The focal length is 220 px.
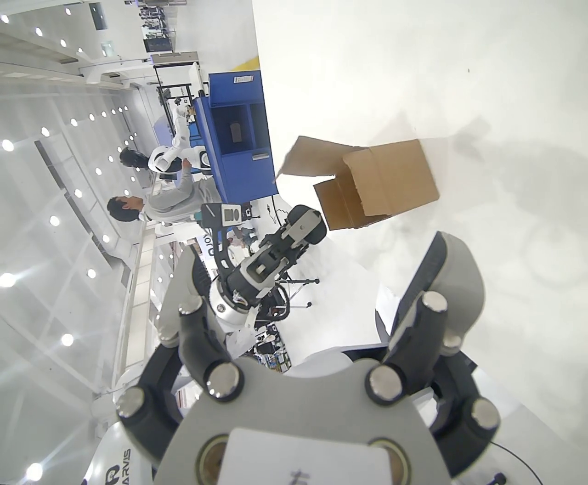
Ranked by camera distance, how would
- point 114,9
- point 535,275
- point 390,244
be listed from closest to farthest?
point 535,275
point 390,244
point 114,9

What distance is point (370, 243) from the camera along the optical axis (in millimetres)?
404

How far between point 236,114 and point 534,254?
1352 mm

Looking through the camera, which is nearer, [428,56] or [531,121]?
[531,121]

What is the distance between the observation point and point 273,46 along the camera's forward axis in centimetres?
50.2

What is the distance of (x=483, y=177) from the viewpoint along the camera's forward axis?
214 mm

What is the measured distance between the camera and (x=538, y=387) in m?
0.21

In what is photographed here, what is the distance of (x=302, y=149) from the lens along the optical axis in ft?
0.75

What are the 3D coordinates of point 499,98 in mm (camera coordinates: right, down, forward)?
(171, -116, 183)

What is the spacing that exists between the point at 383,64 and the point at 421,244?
23.9 centimetres

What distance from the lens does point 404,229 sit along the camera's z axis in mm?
324

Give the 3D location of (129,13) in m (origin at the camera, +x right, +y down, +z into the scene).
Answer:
(-3.701, -4.629, 4.074)

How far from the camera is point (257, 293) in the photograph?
28.2 centimetres

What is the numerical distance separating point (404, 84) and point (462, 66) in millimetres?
66

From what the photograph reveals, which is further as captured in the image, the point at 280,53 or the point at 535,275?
the point at 280,53

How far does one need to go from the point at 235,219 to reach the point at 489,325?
0.35m

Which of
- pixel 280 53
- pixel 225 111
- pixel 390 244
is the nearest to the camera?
pixel 390 244

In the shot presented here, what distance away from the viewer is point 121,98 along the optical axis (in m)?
5.03

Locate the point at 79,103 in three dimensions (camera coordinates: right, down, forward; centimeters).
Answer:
(-509.9, -291.8, 445.8)

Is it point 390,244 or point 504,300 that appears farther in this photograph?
point 390,244

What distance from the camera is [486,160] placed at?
20.8 cm

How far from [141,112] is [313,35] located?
7.02 m

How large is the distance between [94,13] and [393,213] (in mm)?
7283
